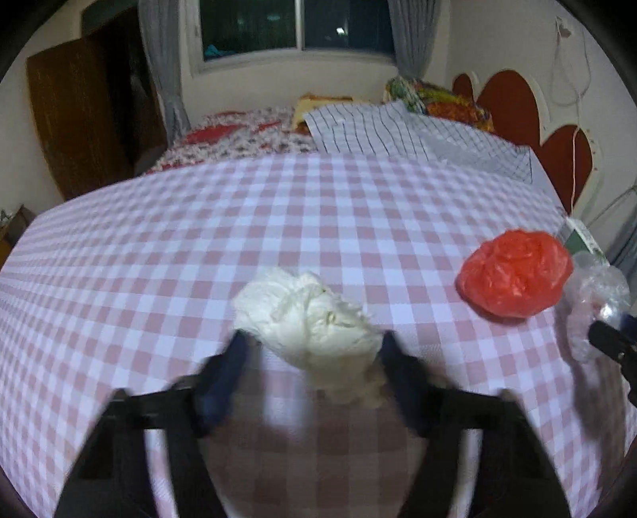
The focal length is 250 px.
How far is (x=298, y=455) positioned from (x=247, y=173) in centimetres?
27.3

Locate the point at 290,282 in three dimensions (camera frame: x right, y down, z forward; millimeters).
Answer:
(-13, 11, 112)

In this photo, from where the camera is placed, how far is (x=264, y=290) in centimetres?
11.2

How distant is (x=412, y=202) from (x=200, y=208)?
0.210 meters

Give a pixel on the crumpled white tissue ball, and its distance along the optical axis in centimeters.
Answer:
(306, 319), 9.6 centimeters

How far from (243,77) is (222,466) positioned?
217.2 centimetres

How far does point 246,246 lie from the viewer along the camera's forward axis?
182 millimetres

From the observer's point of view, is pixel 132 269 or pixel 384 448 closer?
pixel 384 448

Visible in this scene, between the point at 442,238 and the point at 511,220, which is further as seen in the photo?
the point at 511,220

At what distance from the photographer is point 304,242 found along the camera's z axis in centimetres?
18.6

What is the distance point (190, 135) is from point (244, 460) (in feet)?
5.161

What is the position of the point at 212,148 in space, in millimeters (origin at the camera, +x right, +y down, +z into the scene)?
(-495, -527, 998)

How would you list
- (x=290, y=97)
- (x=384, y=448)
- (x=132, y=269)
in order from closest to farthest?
(x=384, y=448) < (x=132, y=269) < (x=290, y=97)

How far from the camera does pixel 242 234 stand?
0.193 m

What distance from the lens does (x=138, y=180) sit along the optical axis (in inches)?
11.18

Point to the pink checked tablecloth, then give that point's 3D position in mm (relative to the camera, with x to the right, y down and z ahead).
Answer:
(199, 239), at (-100, -17, 189)

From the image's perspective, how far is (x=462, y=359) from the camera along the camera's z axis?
11.8 cm

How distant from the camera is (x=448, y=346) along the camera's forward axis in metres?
0.125

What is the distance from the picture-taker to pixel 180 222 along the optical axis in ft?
0.680
